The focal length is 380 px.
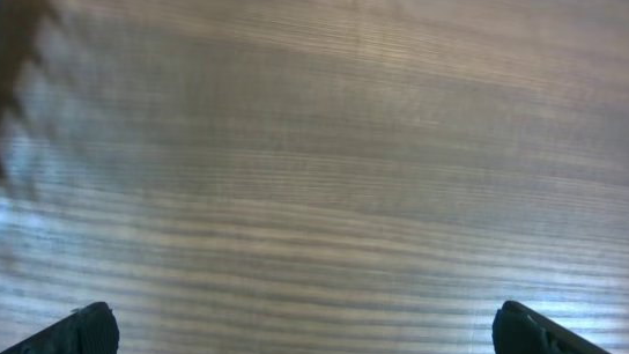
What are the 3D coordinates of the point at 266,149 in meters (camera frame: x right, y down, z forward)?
(-0.030, -0.016, 0.231)

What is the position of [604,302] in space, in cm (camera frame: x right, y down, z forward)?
(18.5, 8.0, 23.6)

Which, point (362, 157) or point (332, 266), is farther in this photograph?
point (362, 157)

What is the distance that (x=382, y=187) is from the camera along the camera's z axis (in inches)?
9.35

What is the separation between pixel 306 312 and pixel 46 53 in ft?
0.719

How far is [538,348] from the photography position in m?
0.076

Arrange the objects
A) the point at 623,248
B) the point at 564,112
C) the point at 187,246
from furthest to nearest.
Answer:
the point at 564,112, the point at 623,248, the point at 187,246

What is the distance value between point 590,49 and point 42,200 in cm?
44.6

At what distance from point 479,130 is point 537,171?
5.1cm

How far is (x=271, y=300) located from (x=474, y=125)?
193mm

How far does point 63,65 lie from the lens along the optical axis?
0.226m

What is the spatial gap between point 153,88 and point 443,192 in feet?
0.643

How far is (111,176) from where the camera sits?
0.203 m

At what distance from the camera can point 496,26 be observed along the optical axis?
0.336m

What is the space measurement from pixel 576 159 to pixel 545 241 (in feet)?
0.270

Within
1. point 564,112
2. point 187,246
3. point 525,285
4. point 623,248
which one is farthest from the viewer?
point 564,112

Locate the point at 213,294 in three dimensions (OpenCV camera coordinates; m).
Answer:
(-0.052, 0.060, 0.188)

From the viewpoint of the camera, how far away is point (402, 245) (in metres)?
0.223

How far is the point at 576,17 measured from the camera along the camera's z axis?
0.368m

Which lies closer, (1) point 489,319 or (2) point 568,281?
(1) point 489,319

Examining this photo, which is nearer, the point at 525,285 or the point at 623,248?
the point at 525,285

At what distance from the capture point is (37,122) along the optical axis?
207mm

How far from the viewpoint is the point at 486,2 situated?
0.347m
